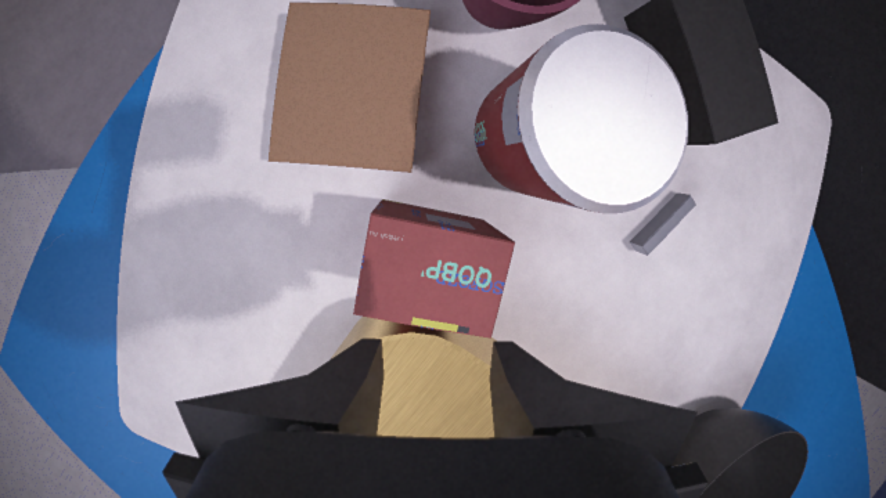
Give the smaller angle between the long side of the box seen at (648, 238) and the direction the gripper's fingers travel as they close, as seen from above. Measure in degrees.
43
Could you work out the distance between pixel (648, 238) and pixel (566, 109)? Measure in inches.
6
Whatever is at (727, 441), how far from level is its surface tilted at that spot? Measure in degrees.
84
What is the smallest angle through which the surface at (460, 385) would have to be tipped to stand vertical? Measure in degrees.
90
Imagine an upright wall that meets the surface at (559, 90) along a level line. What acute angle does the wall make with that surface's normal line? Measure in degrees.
0
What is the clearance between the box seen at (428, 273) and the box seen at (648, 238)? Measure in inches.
4
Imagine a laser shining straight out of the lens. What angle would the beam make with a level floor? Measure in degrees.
78
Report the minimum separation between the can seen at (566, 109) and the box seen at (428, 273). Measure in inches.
1
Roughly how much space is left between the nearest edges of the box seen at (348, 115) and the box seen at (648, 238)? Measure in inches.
6
